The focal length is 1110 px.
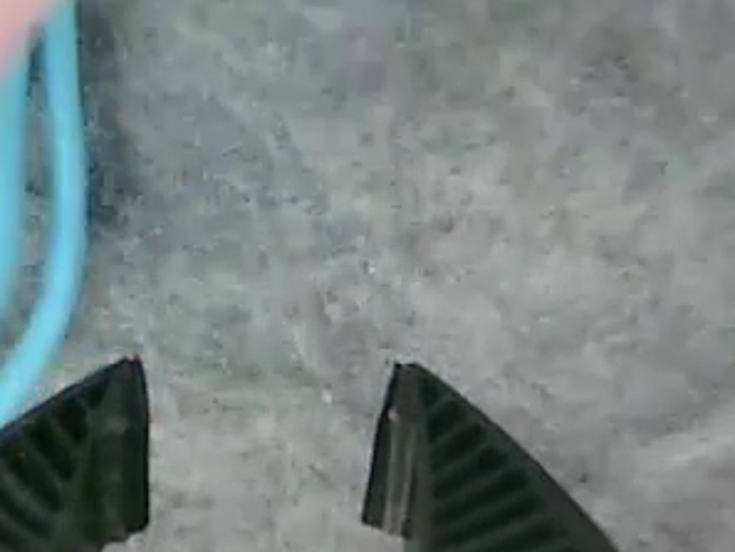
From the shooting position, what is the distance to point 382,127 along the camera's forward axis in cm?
17.2

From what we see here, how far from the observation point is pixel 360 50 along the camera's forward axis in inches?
6.58

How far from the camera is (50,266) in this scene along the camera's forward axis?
173 mm

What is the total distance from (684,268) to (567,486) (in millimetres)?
43

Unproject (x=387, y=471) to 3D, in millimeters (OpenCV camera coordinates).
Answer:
(2, 21, 121)

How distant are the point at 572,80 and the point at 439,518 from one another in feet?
0.28

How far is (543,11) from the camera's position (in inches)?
6.60

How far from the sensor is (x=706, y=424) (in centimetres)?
19.6

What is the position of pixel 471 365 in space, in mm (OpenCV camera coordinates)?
(17, 15, 189)

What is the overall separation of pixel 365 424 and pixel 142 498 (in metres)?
0.07

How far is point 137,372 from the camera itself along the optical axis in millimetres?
129

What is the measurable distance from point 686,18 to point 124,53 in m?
0.08

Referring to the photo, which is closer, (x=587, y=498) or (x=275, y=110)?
(x=275, y=110)

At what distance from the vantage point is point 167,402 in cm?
18.8

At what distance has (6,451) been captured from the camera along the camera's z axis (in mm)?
112

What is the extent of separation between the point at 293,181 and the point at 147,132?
2.4cm

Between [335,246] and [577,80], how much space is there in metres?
0.04

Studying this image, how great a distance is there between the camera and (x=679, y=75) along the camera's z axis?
173 mm

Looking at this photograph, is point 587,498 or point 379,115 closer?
point 379,115

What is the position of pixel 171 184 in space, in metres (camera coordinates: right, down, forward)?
(-0.031, -0.014, 0.173)
